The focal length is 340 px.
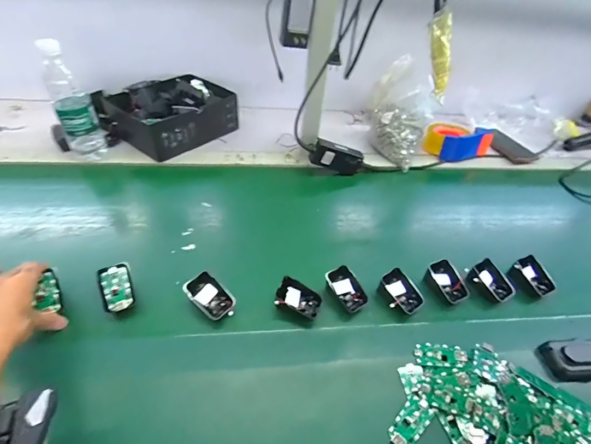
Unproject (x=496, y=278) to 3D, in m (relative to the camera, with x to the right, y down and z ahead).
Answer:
(0.334, 0.094, 0.557)

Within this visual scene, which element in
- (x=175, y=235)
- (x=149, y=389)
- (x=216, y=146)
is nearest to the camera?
(x=149, y=389)

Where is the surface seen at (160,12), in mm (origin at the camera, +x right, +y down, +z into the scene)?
(-356, -550, 884)

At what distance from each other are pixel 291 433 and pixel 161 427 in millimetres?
176

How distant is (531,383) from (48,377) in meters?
0.62

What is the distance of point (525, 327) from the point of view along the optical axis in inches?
22.44

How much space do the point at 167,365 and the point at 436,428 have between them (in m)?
0.37

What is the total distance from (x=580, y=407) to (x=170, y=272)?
0.60 m

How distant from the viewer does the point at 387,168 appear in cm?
80.1

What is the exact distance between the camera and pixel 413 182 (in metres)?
0.82

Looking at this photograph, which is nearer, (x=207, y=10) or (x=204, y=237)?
(x=204, y=237)

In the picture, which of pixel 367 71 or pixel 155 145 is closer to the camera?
pixel 155 145

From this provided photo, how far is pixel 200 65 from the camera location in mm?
956

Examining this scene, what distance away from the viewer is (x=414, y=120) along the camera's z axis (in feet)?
2.60

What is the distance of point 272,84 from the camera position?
3.009 feet

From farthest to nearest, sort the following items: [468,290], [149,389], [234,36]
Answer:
[234,36] → [468,290] → [149,389]

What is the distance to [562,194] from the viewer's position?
80.4 cm

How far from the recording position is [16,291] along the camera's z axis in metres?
0.40

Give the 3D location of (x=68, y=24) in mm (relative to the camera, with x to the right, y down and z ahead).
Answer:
(-586, -509, 865)

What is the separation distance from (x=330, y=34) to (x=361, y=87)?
42.1 cm

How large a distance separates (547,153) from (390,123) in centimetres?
51.7

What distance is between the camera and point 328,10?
1.860 ft

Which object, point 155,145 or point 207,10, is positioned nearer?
point 155,145
